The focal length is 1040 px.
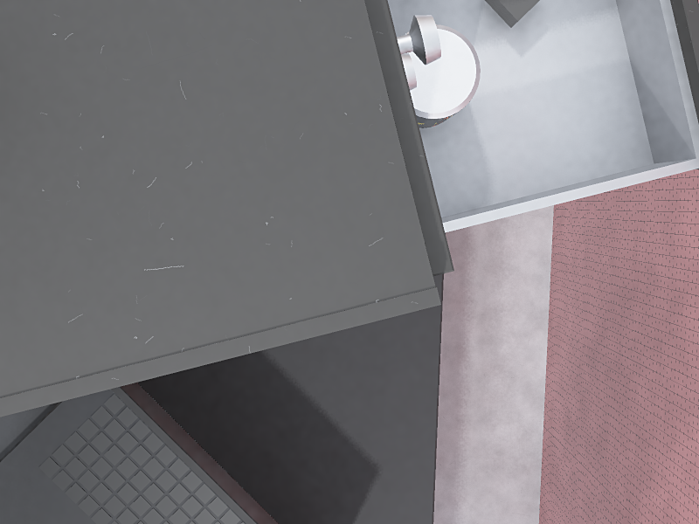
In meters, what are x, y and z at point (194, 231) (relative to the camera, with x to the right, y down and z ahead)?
(-0.074, -0.014, 0.498)

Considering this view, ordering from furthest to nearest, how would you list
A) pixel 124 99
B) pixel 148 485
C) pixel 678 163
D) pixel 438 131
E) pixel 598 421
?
pixel 598 421
pixel 148 485
pixel 438 131
pixel 678 163
pixel 124 99

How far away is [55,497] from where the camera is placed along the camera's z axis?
108.5 cm

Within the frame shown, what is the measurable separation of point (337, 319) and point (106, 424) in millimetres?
647

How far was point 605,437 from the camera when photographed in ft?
4.982

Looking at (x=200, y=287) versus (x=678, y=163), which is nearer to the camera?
(x=200, y=287)

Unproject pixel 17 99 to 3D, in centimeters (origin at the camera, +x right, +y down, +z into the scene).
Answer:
(-15.7, -7.7, 49.2)

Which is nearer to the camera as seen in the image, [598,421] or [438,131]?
[438,131]

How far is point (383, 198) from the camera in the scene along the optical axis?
0.500m

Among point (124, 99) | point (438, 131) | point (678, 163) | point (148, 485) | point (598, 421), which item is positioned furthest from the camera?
point (598, 421)

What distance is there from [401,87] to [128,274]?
16.0 centimetres

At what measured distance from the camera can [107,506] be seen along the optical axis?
1.086m

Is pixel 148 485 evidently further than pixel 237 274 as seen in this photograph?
Yes

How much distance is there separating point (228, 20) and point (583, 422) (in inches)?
50.48

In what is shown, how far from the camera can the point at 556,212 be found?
1.885 metres

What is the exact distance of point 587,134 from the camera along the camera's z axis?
0.934m

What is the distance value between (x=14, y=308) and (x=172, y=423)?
555 mm

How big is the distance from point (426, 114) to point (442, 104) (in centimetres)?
1.5

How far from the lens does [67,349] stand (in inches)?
19.67

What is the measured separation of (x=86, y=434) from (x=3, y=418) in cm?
9.1

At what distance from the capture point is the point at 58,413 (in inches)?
42.54

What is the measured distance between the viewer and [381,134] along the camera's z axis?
0.498 meters

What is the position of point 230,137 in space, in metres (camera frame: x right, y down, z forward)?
(-0.057, -0.059, 0.496)
